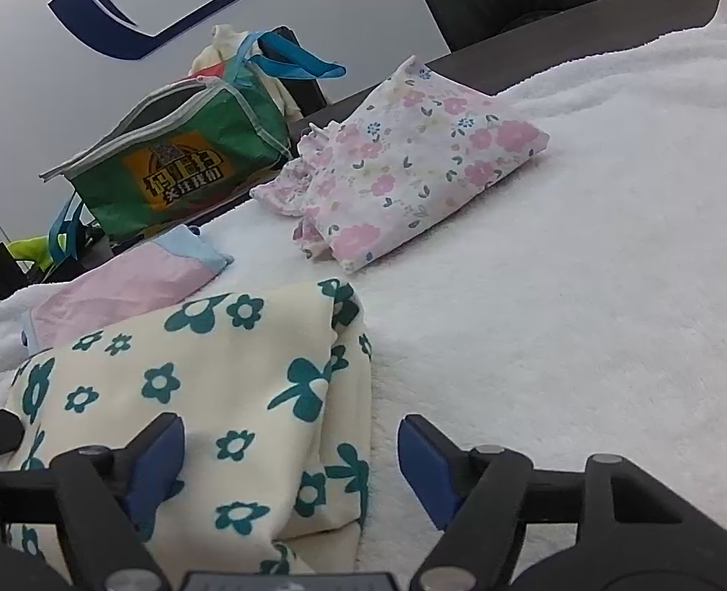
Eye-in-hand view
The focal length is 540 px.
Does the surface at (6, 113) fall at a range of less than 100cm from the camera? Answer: no
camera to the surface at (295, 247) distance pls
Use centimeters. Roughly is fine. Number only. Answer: 39
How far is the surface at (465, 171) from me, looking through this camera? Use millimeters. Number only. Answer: 315
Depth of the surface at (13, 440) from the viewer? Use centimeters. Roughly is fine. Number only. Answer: 18
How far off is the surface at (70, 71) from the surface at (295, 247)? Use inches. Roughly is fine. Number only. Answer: 103
